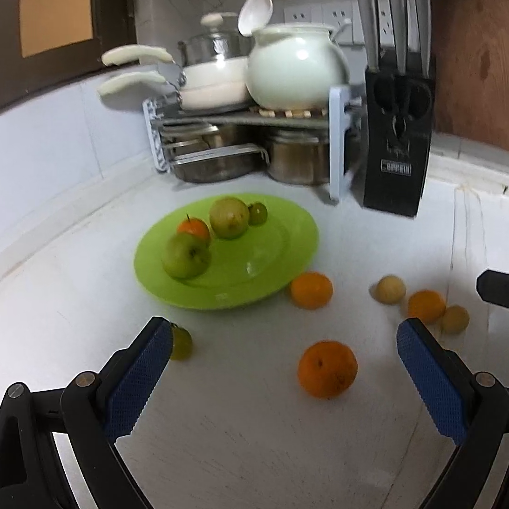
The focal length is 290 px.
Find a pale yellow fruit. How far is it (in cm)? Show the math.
Location: (390, 290)
Opposite edges: (383, 303), (397, 276)
Apparent span = sqrt((397 - 383)^2 + (303 - 276)^2) = 30 px
Real span ≈ 2.8 cm
Depth = focal length * real span / apparent span = 290 * 2.8 / 30 = 27.1 cm
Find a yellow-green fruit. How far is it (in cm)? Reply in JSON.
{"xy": [180, 336], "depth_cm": 21.6}
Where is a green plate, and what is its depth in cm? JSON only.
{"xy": [255, 265], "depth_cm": 31.0}
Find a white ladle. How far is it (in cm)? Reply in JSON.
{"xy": [255, 12], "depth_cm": 38.3}
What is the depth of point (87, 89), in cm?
38.0
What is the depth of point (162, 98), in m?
0.501
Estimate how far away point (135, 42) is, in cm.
47.4
